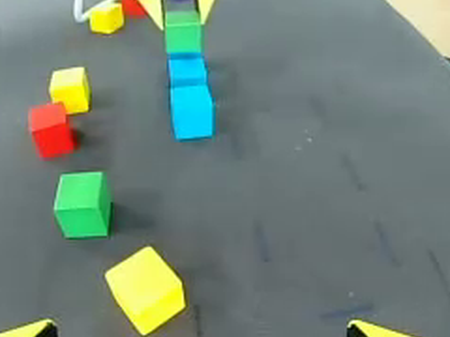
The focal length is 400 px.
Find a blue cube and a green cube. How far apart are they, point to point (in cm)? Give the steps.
Blue cube: at (190, 100), depth: about 29.9 cm
Green cube: at (81, 201), depth: about 23.1 cm
Difference across the image: about 9.8 cm
Depth difference = 29.9 - 23.1 = 6.8 cm
Distance = sqrt(difference across the image^2 + depth difference^2) = sqrt(9.8^2 + 6.8^2) = 11.9 cm
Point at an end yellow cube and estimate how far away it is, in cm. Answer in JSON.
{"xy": [105, 19], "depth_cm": 43.3}
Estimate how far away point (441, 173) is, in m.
0.288
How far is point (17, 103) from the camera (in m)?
0.352
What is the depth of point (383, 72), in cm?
38.9
